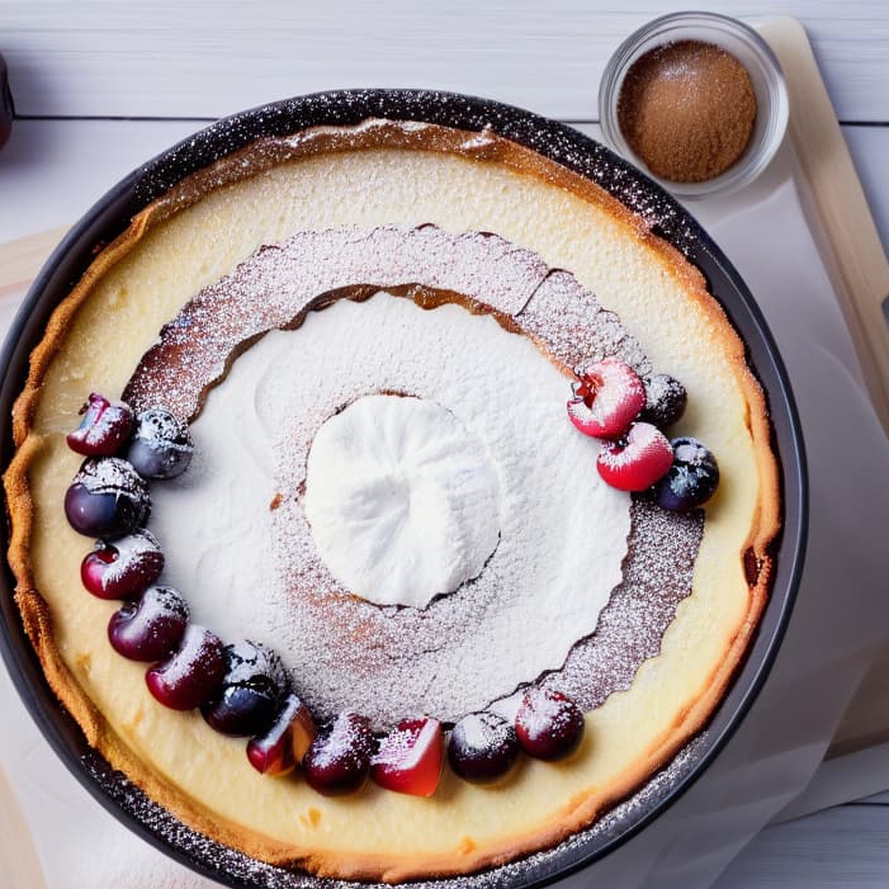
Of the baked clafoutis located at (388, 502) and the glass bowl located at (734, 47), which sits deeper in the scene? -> the glass bowl
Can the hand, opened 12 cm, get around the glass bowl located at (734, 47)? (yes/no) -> yes
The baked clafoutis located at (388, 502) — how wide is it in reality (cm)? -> 19.4 cm
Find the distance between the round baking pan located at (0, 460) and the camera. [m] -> 0.437 m
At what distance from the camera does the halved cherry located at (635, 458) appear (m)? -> 0.428 m
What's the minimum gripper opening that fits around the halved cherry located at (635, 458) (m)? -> 0.018 m
